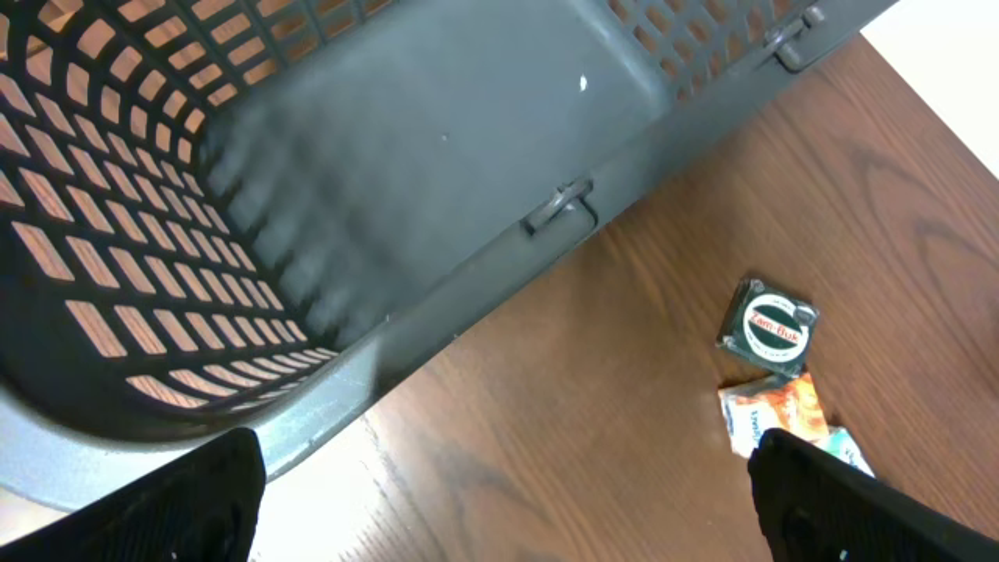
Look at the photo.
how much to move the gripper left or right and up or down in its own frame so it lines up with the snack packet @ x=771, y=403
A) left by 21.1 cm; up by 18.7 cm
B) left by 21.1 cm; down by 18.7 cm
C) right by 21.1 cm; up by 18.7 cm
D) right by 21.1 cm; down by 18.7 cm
D
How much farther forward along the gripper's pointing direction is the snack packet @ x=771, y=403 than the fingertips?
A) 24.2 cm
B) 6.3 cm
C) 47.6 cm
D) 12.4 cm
A
